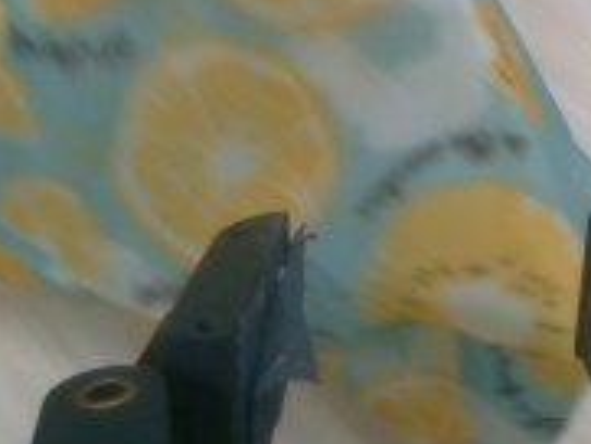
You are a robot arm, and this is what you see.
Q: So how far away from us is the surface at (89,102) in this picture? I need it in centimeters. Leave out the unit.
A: 18.6
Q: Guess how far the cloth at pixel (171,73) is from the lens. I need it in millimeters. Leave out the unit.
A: 178
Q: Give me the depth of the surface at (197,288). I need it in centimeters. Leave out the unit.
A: 8.2
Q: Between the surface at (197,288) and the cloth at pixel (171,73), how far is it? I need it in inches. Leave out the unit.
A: 4.2
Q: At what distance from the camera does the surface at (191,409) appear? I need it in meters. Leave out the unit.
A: 0.073
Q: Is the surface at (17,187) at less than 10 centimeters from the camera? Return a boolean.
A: false
